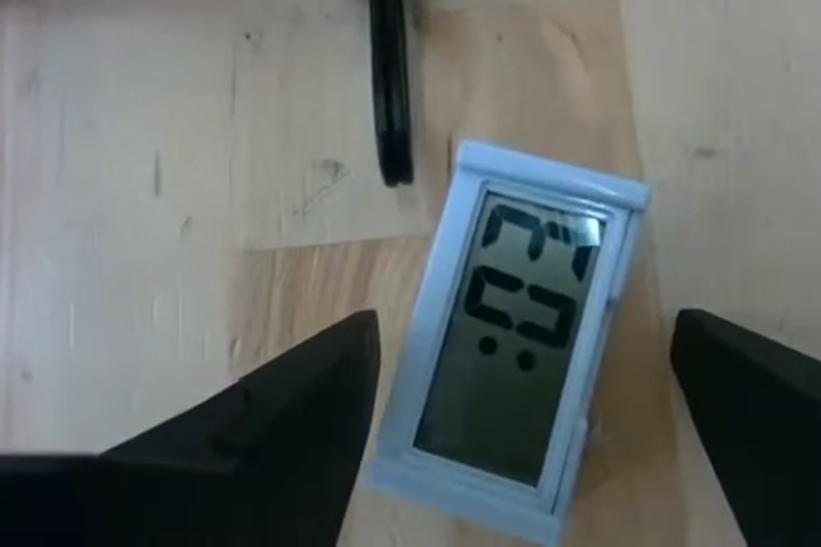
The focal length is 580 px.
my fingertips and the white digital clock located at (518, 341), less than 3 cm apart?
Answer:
Yes.
